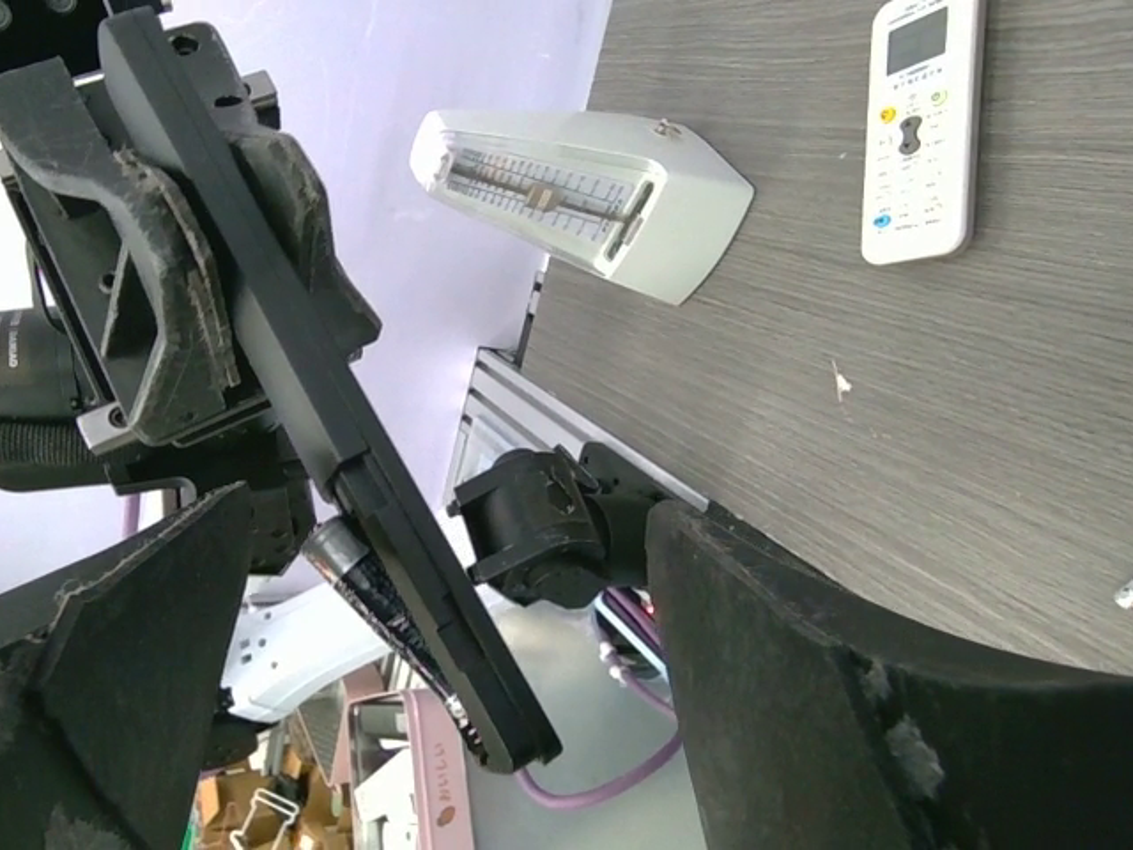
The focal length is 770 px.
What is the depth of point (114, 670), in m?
0.087
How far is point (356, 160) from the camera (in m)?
0.652
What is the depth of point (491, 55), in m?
0.666
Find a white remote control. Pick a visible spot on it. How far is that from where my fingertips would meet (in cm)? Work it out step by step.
Where the fingertips would meet: at (445, 514), depth ≈ 14.9 cm
White remote control: at (933, 96), depth ≈ 35.5 cm
Ahead = object depth − fingertip depth = 35.5 − 14.9 = 20.6 cm
Right of the fingertips ≈ 22.4 cm
Down from the fingertips ≈ -17.2 cm
Straight-line distance = √(ahead² + right² + down²) = √(20.6² + 22.4² + (-17.2)²) = 35.0 cm
